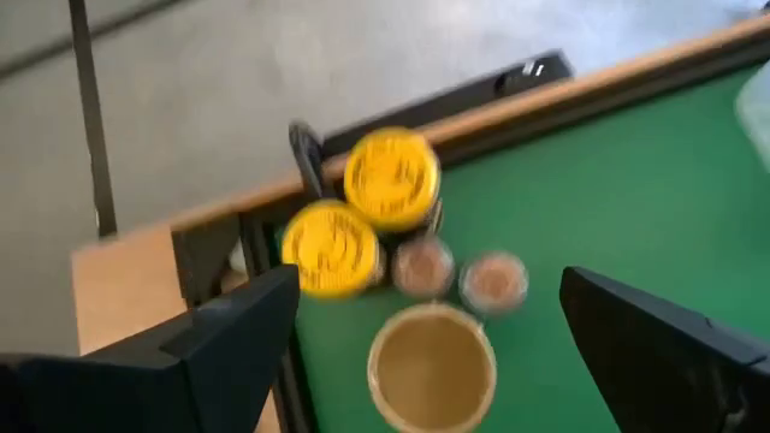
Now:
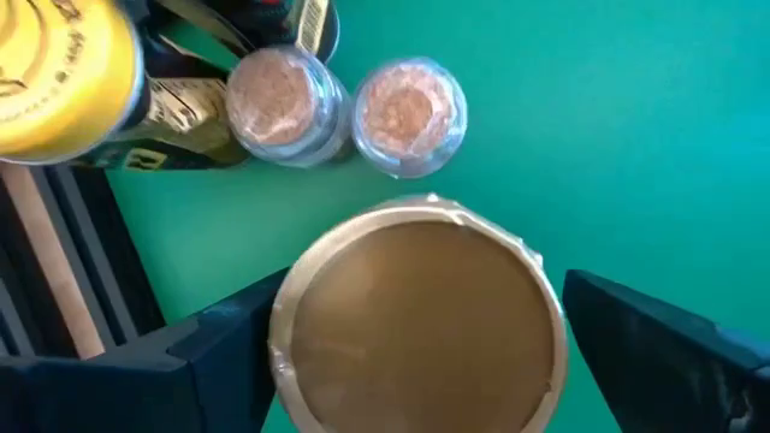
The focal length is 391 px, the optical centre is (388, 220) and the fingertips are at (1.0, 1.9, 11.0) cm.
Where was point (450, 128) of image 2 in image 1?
[519, 290]
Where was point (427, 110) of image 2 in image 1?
[507, 280]
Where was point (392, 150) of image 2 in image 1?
[487, 300]
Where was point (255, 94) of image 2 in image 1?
[413, 264]
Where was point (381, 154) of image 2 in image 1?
[480, 302]
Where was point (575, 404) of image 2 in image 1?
out of view
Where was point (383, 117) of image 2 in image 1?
[482, 282]
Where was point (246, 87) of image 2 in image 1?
[408, 260]
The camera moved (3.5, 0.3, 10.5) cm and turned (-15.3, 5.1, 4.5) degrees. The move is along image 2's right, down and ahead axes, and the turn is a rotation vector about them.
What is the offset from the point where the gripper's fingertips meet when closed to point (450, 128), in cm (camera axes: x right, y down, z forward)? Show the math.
Match in image 1: (519, 290)
Lens distortion: small
Corrected for the turn = (519, 290) rotated by (15.3, -5.1, -4.5) degrees = (481, 176)
Parallax in y = 176 - 128 = 48 px
Pixels from centre = 176 - 220 = -44 px
Depth = (focal length · move down - pixels from centre · move ahead) / parallax = (391 · 0.3 - (-44) · 10.5) / 48 = (117.3 - (-462)) / 48 = 579.3 / 48 = 12.1 cm
Right of the camera = (x - centre x) · depth / focal length = (450 - 388) · 12.1 / 391 = 1.9 cm
Down from the camera = (y - centre y) · depth / focal length = (128 - 220) · 12.1 / 391 = -2.8 cm
From the fingertips = (right, down, depth) - fingertips = (1.9, -2.8, 12.1) - (1.0, 1.9, 11.0) = (0.9, -4.7, 1.1) cm
Would closing now pinch that exact spot? no
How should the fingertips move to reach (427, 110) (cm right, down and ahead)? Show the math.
Match in image 1: (507, 280)
Lens distortion: small
Corrected for the turn = (507, 280) rotated by (15.3, -5.1, -4.5) degrees = (470, 167)
Parallax in y = 167 - 110 = 57 px
Pixels from centre = 167 - 220 = -53 px
Depth = (focal length · move down - pixels from centre · move ahead) / parallax = (391 · 0.3 - (-53) · 10.5) / 57 = (117.3 - (-556.5)) / 57 = 673.8 / 57 = 11.8 cm
Right of the camera = (x - centre x) · depth / focal length = (427 - 388) · 11.8 / 391 = 1.2 cm
Down from the camera = (y - centre y) · depth / focal length = (110 - 220) · 11.8 / 391 = -3.3 cm
From the fingertips = (right, down, depth) - fingertips = (1.2, -3.3, 11.8) - (1.0, 1.9, 11.0) = (0.2, -5.2, 0.8) cm
Would closing now pinch that exact spot? no
